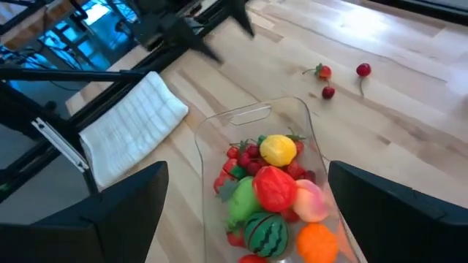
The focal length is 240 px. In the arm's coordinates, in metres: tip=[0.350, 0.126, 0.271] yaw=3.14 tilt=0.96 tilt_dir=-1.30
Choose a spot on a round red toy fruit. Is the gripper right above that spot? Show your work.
Round red toy fruit: pixel (275, 187)
Going straight down, the gripper lands at: (309, 237)
Error right in the picture: about -0.030 m
Error up in the picture: about 0.058 m
Picture right, in the arm's axes = (cos(yaw), sin(yaw)) = (cos(3.14), sin(3.14)) = (-1.000, 0.002)
Picture up, in the arm's axes = (-sin(yaw), cos(yaw)) = (-0.002, -1.000)
Move = error right * picture right + error up * picture up = -0.030 * (-1.000, 0.002) + 0.058 * (-0.002, -1.000) = (0.030, -0.058) m
New position = tip + move = (0.350, 0.126) + (0.030, -0.058) = (0.380, 0.068) m
Distance to move = sqrt(0.030^2 + (-0.058)^2) = 0.065 m
Lined up (within 0.02 m)? 0.065 >= 0.02, so no
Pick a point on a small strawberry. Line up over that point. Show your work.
Small strawberry: pixel (295, 170)
Going straight down, the gripper lands at: (309, 237)
Error right in the picture: about -0.006 m
Error up in the picture: about 0.096 m
Picture right, in the arm's axes = (cos(yaw), sin(yaw)) = (cos(3.14), sin(3.14)) = (-1.000, 0.002)
Picture up, in the arm's axes = (-sin(yaw), cos(yaw)) = (-0.002, -1.000)
Move = error right * picture right + error up * picture up = -0.006 * (-1.000, 0.002) + 0.096 * (-0.002, -1.000) = (0.006, -0.096) m
New position = tip + move = (0.350, 0.126) + (0.006, -0.096) = (0.356, 0.030) m
Distance to move = sqrt(0.006^2 + (-0.096)^2) = 0.096 m
Already lined up (within 0.02 m)? 0.096 >= 0.02, so no
